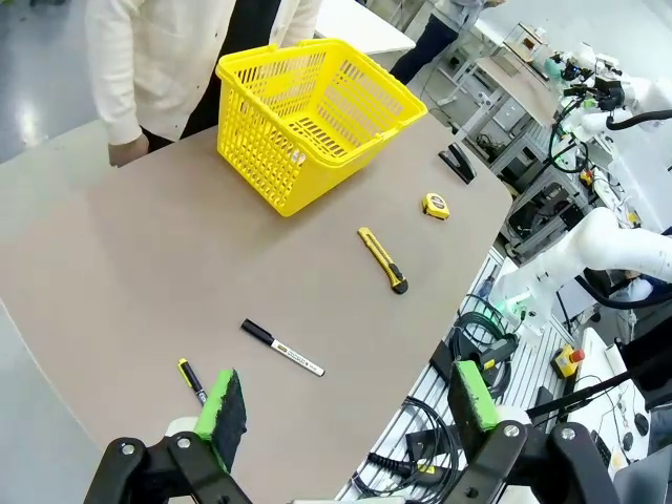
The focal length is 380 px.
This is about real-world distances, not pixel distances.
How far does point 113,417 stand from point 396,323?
0.467 metres

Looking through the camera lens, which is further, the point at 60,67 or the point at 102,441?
the point at 60,67

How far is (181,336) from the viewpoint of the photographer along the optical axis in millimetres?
474

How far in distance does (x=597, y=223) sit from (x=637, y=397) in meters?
0.868

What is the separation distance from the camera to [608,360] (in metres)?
1.046

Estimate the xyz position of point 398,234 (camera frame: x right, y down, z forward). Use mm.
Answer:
(130, -43, 765)

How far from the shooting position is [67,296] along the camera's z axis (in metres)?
0.422

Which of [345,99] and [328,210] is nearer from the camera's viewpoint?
[328,210]

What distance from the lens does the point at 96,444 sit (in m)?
0.351

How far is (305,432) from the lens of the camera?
1.579ft

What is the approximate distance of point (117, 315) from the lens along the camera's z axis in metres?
0.445

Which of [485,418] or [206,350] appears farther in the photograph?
[206,350]

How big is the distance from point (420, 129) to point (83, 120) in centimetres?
170.7

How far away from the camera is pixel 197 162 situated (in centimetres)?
63.0

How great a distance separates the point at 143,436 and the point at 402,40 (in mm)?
1711

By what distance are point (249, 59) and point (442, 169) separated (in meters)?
0.615

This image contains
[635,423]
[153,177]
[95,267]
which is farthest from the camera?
[635,423]

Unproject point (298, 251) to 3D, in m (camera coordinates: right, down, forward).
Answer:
(-0.060, -0.007, 0.632)

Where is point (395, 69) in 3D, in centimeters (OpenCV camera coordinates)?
(50.4, -154.3, 287.5)

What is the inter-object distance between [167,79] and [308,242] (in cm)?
41.4

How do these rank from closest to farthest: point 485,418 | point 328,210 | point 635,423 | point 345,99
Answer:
point 485,418, point 328,210, point 345,99, point 635,423

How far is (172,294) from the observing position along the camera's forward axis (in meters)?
0.498

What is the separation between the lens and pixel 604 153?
1.969 meters
